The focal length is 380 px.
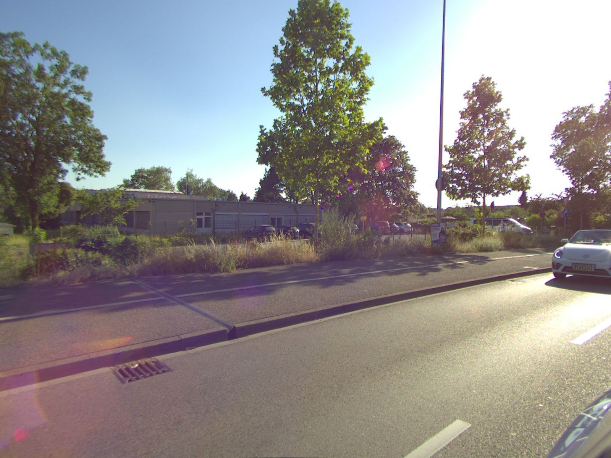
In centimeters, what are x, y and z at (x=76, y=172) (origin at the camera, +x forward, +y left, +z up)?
(2924, 1818, 431)

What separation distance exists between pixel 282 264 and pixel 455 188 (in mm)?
13858

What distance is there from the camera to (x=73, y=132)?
2935 centimetres

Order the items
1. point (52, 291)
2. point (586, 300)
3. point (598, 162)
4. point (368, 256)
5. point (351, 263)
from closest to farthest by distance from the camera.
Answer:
point (52, 291) < point (586, 300) < point (351, 263) < point (368, 256) < point (598, 162)

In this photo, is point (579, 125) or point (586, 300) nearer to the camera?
point (586, 300)

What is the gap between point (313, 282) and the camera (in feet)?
26.9

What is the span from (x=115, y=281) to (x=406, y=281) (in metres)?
6.24

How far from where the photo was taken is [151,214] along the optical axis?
38516 millimetres

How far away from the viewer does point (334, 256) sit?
12.3 meters

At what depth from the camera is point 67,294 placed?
620cm

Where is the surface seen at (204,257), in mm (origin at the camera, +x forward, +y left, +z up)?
(9401, 2530, -680)

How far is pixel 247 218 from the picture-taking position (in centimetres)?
4699

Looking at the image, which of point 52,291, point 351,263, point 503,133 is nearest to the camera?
point 52,291

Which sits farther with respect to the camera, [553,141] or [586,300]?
[553,141]

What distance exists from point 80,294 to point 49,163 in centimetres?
3151

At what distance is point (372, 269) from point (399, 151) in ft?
172

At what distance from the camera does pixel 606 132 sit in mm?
40430

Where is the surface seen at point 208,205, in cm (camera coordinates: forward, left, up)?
(4306, 1119, 265)

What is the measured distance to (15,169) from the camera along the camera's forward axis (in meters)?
25.7

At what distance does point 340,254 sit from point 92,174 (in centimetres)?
3014

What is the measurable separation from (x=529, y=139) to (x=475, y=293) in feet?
52.3

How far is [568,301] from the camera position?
758 cm
